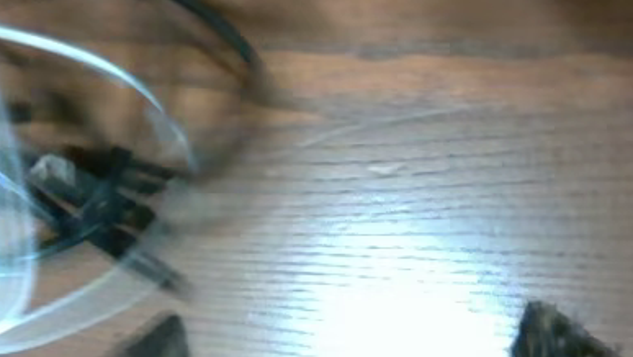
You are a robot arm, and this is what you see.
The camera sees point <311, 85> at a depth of seven inches.
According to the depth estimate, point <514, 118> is six inches from the camera.
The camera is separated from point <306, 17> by seven inches.
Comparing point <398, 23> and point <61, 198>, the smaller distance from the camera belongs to point <398, 23>.
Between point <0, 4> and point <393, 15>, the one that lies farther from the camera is point <0, 4>.
